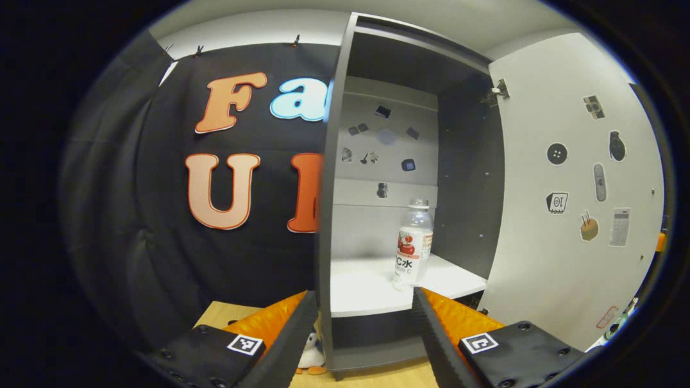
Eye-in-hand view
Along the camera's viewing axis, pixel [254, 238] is 67.4 cm out.
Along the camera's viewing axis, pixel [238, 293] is 67.4 cm out.
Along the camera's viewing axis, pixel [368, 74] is 54.1 cm out.
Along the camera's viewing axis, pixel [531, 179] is 27.0 cm out.
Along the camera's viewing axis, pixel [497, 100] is 34.7 cm out.
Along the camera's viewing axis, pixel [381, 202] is 56.6 cm out.
